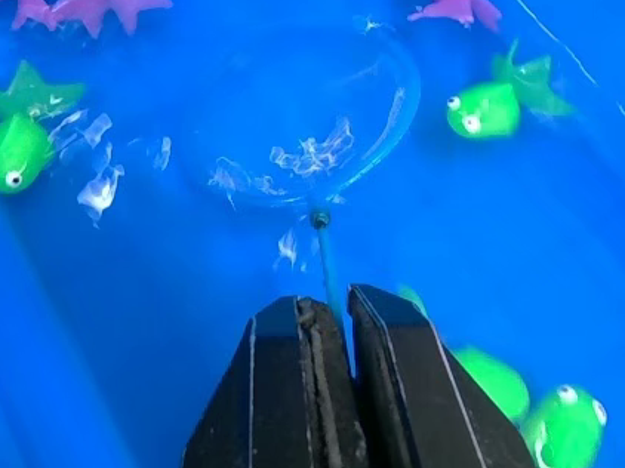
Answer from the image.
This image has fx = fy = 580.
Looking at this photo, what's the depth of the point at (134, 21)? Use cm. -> ~18.2 centimeters.
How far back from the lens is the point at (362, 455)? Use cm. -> ~6.2 centimeters.
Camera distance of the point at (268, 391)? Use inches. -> ~2.6 inches.
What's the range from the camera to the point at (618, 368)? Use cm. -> ~16.0 centimeters.
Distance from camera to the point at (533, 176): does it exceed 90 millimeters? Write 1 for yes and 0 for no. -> 1
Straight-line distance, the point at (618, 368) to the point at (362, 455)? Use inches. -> ~5.0 inches.
